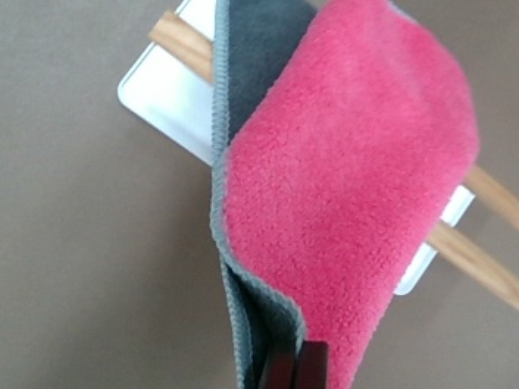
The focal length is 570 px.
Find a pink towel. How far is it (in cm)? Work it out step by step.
Pixel: (350, 159)
Endpoints: (241, 128), (428, 231)
Size in pixels = √((428 - 241)² + (231 - 128)²) = 213 px
Actual size ≈ 8.4 cm
Distance = focal length · actual size / size in pixels = 570 · 8.4 / 213 = 22.5 cm
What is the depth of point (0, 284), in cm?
32.8
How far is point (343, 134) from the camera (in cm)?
22.5
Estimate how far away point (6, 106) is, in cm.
31.9
